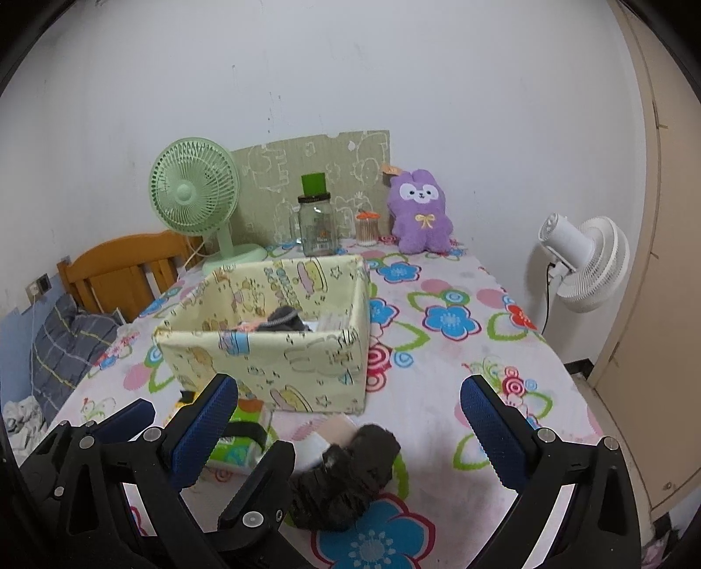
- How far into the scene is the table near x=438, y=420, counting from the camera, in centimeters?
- The table near x=438, y=420 sits about 22.0 cm away.
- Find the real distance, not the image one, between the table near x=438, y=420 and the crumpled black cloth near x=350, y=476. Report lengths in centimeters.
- It comes to 10.6 cm.
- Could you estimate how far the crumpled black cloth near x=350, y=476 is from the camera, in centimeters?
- The depth is 15.1 cm.
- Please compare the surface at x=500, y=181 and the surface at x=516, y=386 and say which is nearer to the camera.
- The surface at x=516, y=386.
